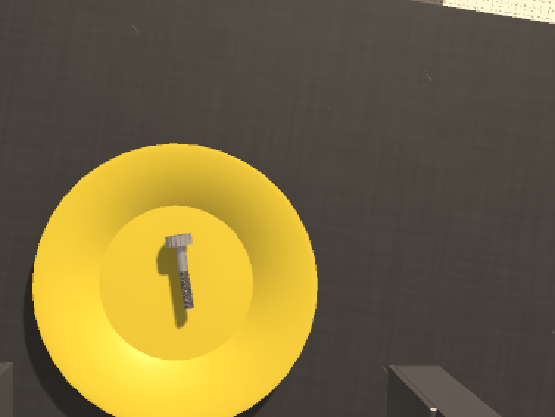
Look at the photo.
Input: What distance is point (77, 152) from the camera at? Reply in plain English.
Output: Somewhere near 31.1 centimetres.
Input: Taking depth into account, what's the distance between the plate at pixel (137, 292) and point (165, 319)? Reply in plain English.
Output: 2.2 centimetres
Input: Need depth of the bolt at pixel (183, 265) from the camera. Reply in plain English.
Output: Close to 30.7 centimetres.
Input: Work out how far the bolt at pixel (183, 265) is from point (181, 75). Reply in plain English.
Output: roughly 10.7 centimetres
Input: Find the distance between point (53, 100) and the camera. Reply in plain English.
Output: Approximately 30.9 centimetres.
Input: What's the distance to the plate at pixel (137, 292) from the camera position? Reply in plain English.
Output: It's about 31.4 centimetres away.
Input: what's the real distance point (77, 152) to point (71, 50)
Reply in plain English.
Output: My estimate is 5.8 centimetres.
